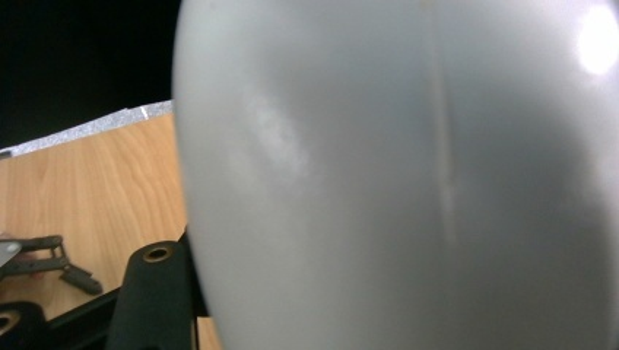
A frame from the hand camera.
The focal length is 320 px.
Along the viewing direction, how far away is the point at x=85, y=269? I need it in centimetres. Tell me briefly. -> 34.9cm or so.
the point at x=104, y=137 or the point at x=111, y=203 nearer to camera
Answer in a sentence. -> The point at x=111, y=203 is nearer.
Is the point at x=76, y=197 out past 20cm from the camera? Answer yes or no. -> Yes.
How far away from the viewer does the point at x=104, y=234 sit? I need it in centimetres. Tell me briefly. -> Maybe 37.8cm.
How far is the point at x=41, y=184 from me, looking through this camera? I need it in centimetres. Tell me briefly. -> Approximately 43.0cm.
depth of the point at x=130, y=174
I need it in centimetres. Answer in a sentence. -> It's 44.3cm away.
